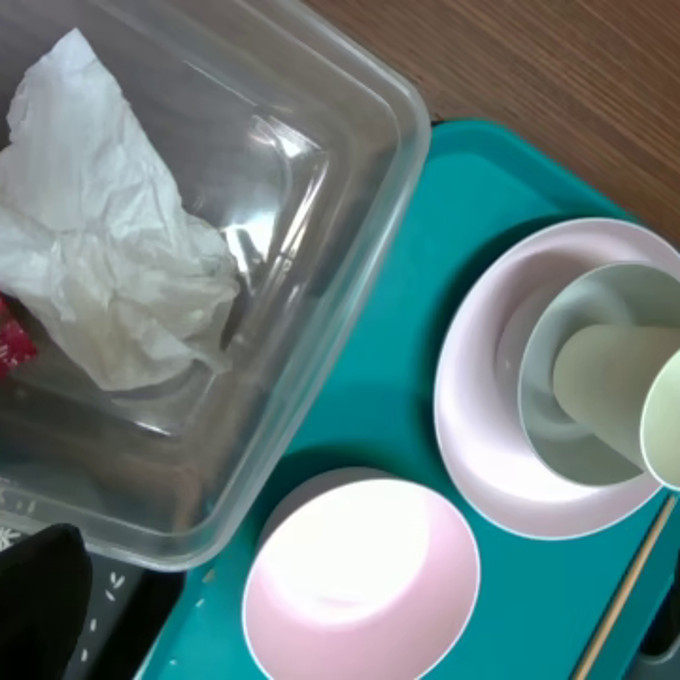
* **axial distance tip to the small bowl at (365, 573) (mm):** 175
* **axial distance tip to the tissue (mm):** 164
* **required lateral move for the tissue:** left
* **side offset the small bowl at (365, 573) (mm):** left by 11
